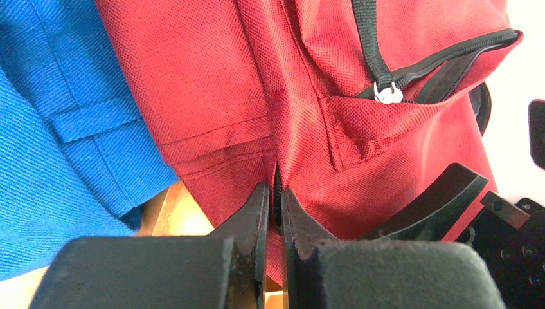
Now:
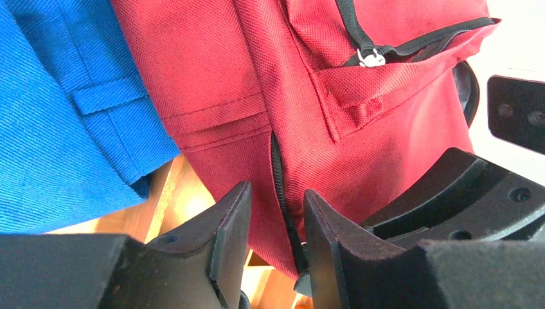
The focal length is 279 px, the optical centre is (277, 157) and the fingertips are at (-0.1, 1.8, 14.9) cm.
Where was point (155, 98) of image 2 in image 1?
[151, 122]
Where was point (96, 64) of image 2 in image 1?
[80, 82]
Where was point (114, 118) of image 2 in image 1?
[101, 146]
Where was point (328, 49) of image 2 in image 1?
[341, 76]
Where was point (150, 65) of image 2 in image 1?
[146, 85]
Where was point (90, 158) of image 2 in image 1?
[72, 193]
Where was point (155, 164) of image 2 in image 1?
[148, 194]
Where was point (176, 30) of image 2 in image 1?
[175, 45]
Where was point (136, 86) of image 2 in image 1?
[127, 108]
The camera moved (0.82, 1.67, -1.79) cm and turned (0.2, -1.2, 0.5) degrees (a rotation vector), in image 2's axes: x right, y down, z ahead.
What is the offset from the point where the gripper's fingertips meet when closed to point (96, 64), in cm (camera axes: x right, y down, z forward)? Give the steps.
In image 1: (80, 82)
Lens distortion: small
Corrected for the turn = (80, 82) rotated by (-0.2, 1.2, -0.5) degrees = (88, 86)
Shift in y = 86 − 64 = 22 px
Pixels from centre = 86 − 157 = -71 px
Depth = (focal length × move down − pixels from centre × move ahead) ÷ shift = (279 × 1.67 − (-71) × (-1.79)) ÷ 22 = (465.93 − 127.09) ÷ 22 = 338.84 ÷ 22 = 15.4 cm
Right of the camera ≈ -10.2 cm
Down from the camera ≈ -5.2 cm
From the fingertips = (right, down, depth) − fingertips = (-10.2, -5.2, 15.4) − (-0.1, 1.8, 14.9) = (-10.1, -7.0, 0.5) cm
Is that point where the fingertips would close? no
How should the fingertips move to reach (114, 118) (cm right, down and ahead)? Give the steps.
In image 1: (101, 146)
Lens distortion: small
Corrected for the turn = (101, 146) rotated by (-0.2, 1.2, -0.5) degrees = (109, 149)
Shift in y = 149 − 118 = 31 px
Pixels from centre = 149 − 157 = -8 px
Depth = (focal length × move down − pixels from centre × move ahead) ÷ shift = (279 × 1.67 − (-8) × (-1.79)) ÷ 31 = (465.93 − 14.32) ÷ 31 = 451.61 ÷ 31 = 14.6 cm
Right of the camera = (x − centre x) × depth ÷ focal length = (114 − 277) × 14.6 ÷ 279 = -8.5 cm
Down from the camera = (y − centre y) × depth ÷ focal length = (118 − 157) × 14.6 ÷ 279 = -2.0 cm
From the fingertips = (right, down, depth) − fingertips = (-8.5, -2.0, 14.6) − (-0.1, 1.8, 14.9) = (-8.4, -3.8, -0.3) cm
Is that point where the fingertips would close? no
